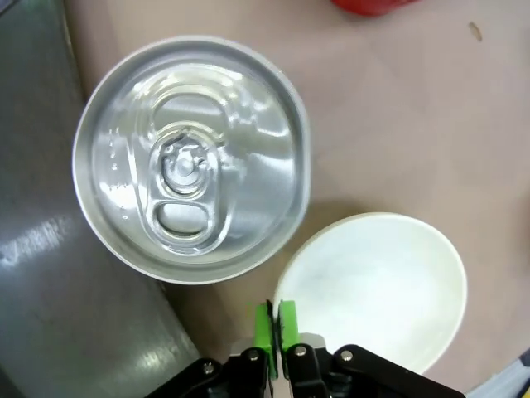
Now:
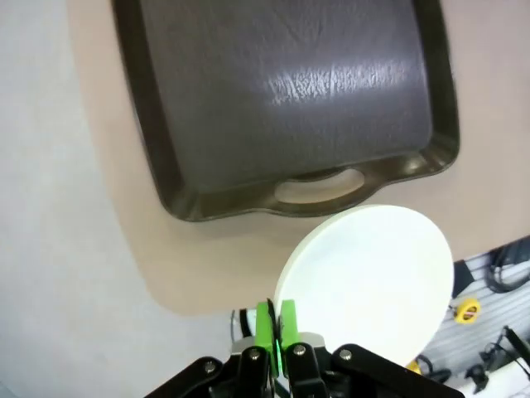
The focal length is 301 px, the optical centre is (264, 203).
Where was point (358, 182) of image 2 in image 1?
out of view
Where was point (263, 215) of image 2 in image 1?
out of view
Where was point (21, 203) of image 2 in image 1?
out of view
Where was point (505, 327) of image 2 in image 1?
out of view
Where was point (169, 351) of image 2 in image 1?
out of view
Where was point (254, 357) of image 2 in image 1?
on the gripper
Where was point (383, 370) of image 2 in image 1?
on the gripper
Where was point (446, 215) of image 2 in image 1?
out of view
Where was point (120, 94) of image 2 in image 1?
out of view
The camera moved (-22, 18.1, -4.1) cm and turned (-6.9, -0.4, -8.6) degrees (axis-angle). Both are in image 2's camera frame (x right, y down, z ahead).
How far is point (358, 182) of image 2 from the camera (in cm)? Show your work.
Same point in image 1: out of view, so can't triangulate
Depth by eye ≈ 27.6 cm
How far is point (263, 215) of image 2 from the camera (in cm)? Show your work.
Same point in image 1: out of view, so can't triangulate
Depth by eye ≈ 28.8 cm
